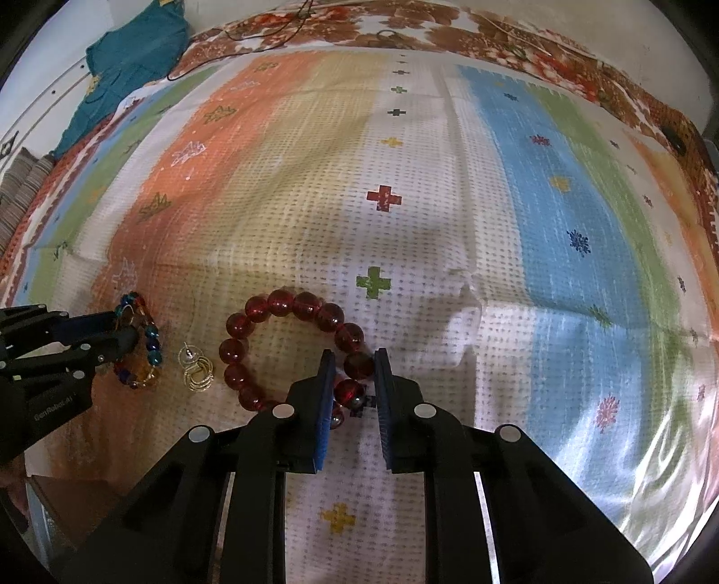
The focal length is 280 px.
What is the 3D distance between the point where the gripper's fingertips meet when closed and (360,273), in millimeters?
48

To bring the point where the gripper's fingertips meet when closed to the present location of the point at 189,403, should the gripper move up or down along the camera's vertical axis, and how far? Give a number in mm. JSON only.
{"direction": "down", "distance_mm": 21}

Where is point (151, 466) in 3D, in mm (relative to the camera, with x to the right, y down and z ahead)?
(-117, 98, 100)

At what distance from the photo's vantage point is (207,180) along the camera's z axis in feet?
0.606

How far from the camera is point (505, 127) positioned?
0.669ft

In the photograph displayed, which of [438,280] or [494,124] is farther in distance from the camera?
[494,124]

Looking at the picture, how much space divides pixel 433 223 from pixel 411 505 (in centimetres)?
14.6

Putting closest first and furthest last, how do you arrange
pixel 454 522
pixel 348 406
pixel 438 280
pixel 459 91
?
pixel 454 522 → pixel 348 406 → pixel 438 280 → pixel 459 91

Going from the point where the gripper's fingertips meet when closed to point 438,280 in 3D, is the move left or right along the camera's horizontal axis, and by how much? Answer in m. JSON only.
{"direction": "right", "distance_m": 0.039}

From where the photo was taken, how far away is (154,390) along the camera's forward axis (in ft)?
0.399

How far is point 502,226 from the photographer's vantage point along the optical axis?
15.0cm

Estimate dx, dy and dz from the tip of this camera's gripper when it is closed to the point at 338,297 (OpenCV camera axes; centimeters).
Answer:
(-1.1, -3.5, 0.6)

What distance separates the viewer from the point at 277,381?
121 mm

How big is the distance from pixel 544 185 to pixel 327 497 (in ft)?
0.809

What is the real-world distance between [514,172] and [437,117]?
0.086 metres

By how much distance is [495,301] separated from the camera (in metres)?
0.128

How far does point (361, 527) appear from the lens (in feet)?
0.291

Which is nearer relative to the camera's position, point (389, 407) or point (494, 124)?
point (389, 407)

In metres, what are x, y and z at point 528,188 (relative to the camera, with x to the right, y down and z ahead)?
(0.126, -0.078, 0.166)

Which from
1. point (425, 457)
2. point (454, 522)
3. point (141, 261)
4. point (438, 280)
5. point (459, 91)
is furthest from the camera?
point (459, 91)

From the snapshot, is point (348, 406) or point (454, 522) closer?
point (454, 522)

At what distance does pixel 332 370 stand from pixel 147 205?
0.220 m

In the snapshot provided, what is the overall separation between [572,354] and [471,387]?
64mm

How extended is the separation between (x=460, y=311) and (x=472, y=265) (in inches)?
1.15

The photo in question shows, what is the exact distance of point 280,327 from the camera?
132 mm

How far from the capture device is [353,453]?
0.105m

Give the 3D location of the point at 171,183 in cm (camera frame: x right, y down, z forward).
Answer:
(-16.5, -9.7, 18.9)
